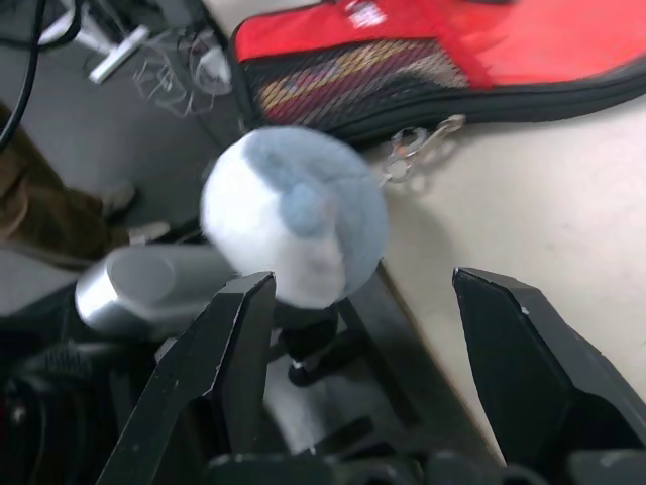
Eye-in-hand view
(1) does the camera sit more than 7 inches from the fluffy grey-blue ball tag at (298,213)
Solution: Nope.
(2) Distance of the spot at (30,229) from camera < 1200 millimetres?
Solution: Yep.
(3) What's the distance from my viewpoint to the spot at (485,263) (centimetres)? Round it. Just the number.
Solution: 18
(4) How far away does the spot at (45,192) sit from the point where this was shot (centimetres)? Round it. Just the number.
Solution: 86
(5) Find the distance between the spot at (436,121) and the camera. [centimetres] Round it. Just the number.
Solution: 21
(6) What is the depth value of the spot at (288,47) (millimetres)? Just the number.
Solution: 239
